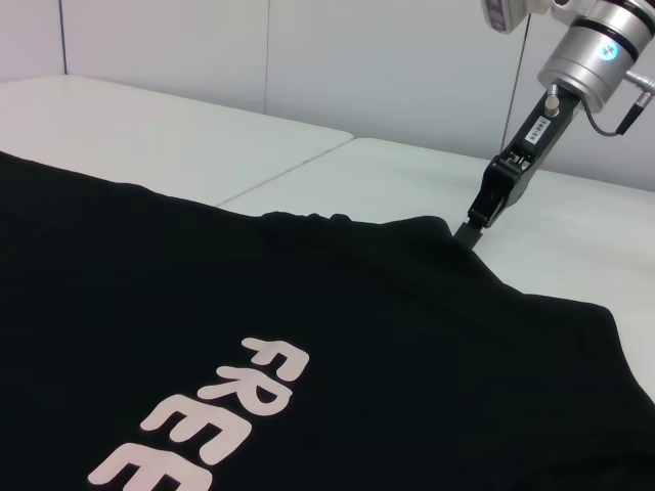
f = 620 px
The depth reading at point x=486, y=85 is 32.3 inches.
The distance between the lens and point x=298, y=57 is 35.3 inches.
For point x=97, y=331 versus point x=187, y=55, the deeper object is point x=187, y=55.
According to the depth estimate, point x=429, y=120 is 34.0 inches from the camera.
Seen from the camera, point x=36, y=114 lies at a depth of 32.3 inches.
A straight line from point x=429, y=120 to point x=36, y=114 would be 20.6 inches long.
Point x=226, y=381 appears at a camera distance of 14.1 inches.
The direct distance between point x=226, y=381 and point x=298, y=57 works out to 25.3 inches.
